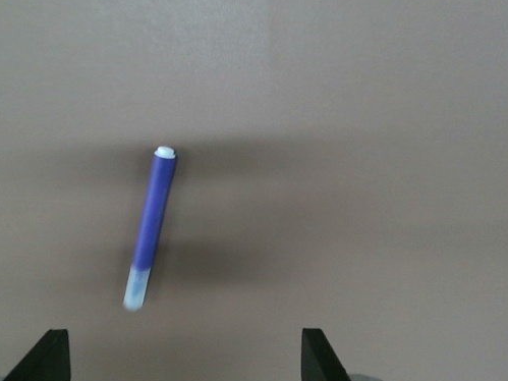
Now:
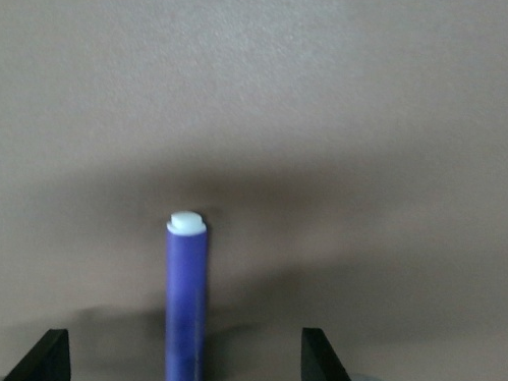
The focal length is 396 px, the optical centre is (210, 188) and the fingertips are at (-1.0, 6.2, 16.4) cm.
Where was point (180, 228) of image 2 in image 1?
[163, 154]
